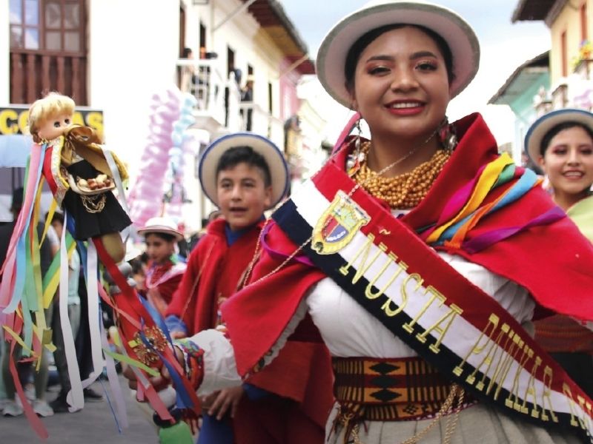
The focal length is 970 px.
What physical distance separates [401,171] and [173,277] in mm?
4262

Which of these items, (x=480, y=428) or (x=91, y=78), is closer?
(x=480, y=428)

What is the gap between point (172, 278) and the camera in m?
6.93

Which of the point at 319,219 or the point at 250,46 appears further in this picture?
the point at 250,46

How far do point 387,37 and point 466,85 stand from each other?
380 mm

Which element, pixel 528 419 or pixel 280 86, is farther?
pixel 280 86

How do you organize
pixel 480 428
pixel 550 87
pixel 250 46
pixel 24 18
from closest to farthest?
1. pixel 480 428
2. pixel 24 18
3. pixel 250 46
4. pixel 550 87

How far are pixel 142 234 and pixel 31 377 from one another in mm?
1637

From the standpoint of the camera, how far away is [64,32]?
17125 mm

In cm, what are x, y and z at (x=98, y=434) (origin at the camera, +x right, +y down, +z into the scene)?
(-150, 162, 738)

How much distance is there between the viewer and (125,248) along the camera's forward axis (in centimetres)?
286

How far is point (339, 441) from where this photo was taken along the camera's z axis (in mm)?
2791

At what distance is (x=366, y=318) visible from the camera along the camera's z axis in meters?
2.66

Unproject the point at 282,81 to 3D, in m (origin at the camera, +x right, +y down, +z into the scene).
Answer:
(-0.53, -5.14, 35.50)

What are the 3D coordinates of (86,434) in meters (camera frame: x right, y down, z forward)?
(-1.59, 1.61, 7.35)

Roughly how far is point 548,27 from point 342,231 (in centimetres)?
2973

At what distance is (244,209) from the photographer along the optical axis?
193 inches

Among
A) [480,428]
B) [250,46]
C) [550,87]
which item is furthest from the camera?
[550,87]

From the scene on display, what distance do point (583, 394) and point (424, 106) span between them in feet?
3.19

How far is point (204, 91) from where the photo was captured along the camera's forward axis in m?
21.6

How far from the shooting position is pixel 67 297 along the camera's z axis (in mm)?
2828

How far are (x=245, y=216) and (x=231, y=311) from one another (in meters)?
1.93

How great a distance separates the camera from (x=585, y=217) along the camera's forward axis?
4664mm
